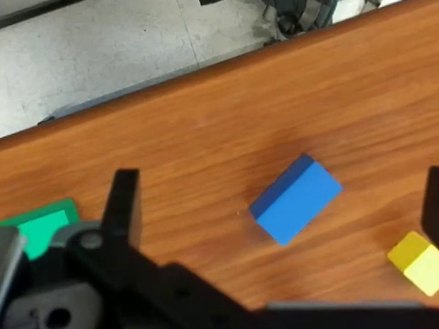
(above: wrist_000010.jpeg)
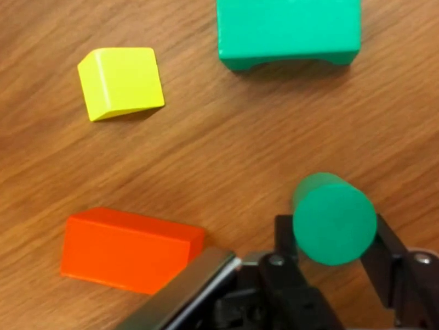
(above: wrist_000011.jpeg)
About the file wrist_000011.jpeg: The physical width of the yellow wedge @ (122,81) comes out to 0.039 meters.
